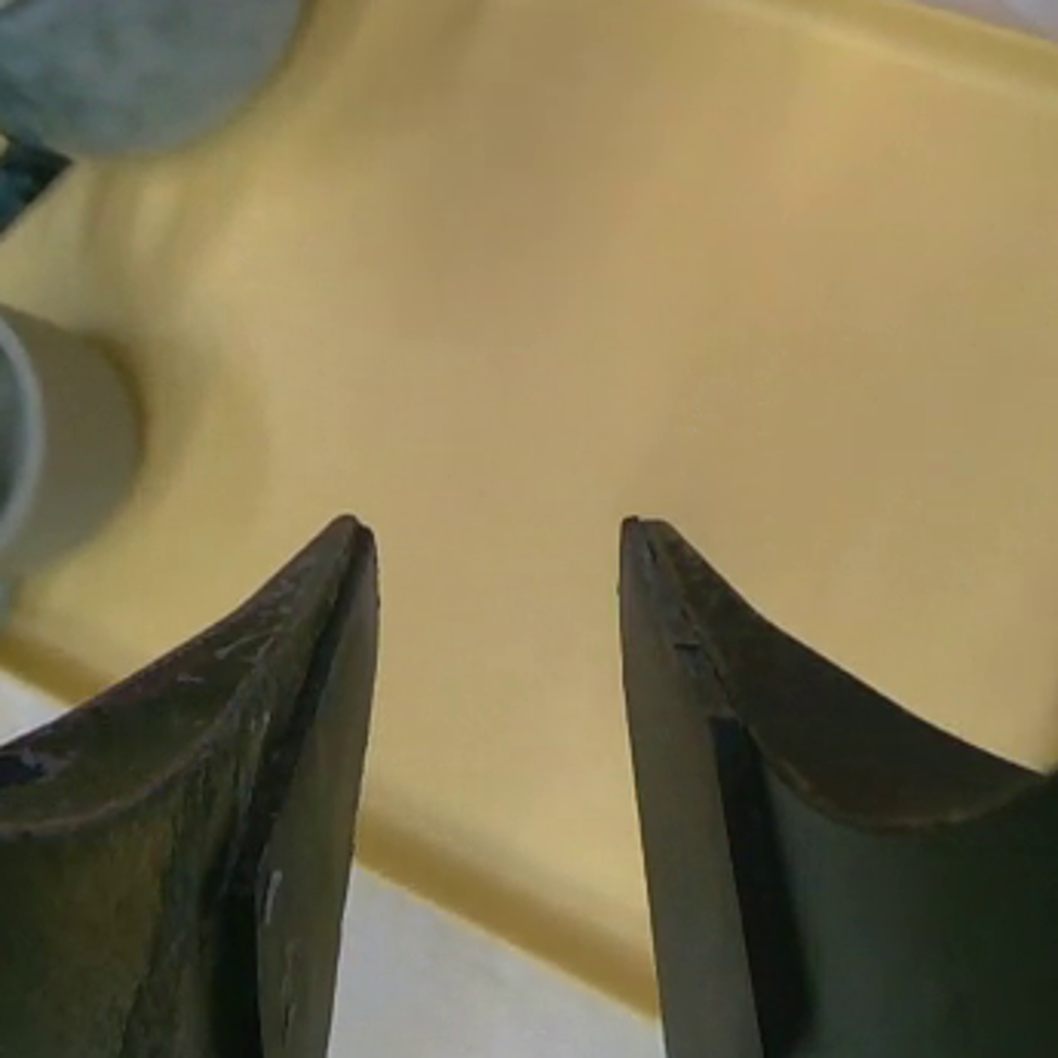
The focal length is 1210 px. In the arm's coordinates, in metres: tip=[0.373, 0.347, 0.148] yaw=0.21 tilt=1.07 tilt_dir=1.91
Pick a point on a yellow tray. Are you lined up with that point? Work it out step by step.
Yellow tray: at (605, 216)
Where the gripper would land if lowered vertically: (638, 576)
Gap right in the image: about -0.005 m
Gap up in the image: about 0.082 m
Image right, in the arm's axes = (cos(yaw), sin(yaw)) = (cos(0.21), sin(0.21)) = (0.978, 0.208)
Image up, in the arm's axes = (-sin(yaw), cos(yaw)) = (-0.208, 0.978)
Move = gap right * image right + gap up * image up = -0.005 * (0.978, 0.208) + 0.082 * (-0.208, 0.978) = (-0.022, 0.079) m
Target = tip + move = (0.373, 0.347) + (-0.022, 0.079) = (0.351, 0.426) m
Length of the move = sqrt((-0.022)^2 + 0.079^2) = 0.082 m
Lined up (within 0.02 m)? 0.082 >= 0.02, so no
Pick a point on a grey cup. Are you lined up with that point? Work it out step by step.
Grey cup: at (108, 7)
Where the gripper would land if lowered vertically: (638, 576)
Gap right in the image: about -0.090 m
Gap up in the image: about 0.106 m
Image right, in the arm's axes = (cos(yaw), sin(yaw)) = (cos(0.21), sin(0.21)) = (0.978, 0.208)
Image up, in the arm's axes = (-sin(yaw), cos(yaw)) = (-0.208, 0.978)
Move = gap right * image right + gap up * image up = -0.090 * (0.978, 0.208) + 0.106 * (-0.208, 0.978) = (-0.110, 0.085) m
Target = tip + move = (0.373, 0.347) + (-0.110, 0.085) = (0.263, 0.432) m
Length of the move = sqrt((-0.110)^2 + 0.085^2) = 0.139 m
Lined up (within 0.02 m)? 0.139 >= 0.02, so no
